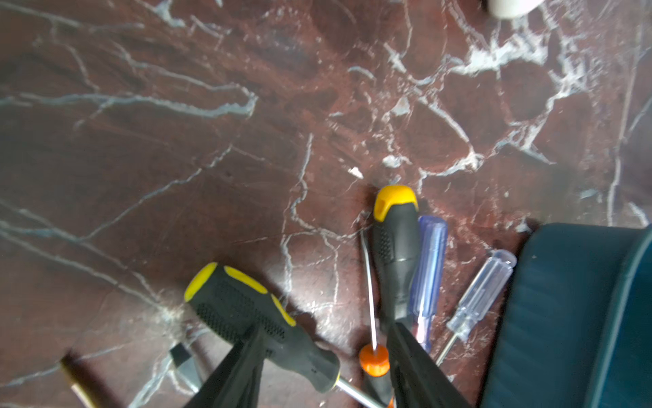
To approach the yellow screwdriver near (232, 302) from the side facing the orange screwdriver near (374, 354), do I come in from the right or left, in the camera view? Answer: right
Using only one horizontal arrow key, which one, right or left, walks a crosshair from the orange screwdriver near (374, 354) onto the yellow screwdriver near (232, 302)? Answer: left
